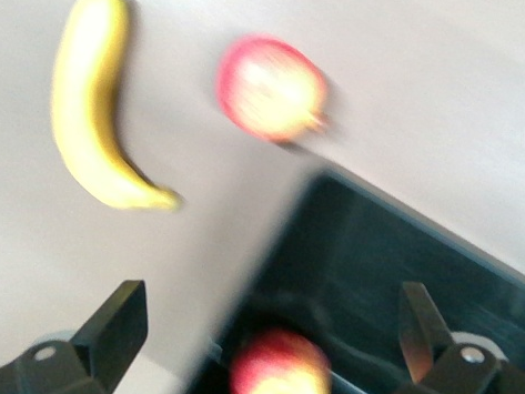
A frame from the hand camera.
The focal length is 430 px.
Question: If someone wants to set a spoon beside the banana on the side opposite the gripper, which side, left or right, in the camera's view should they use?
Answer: left

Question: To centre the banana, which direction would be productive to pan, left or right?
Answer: left

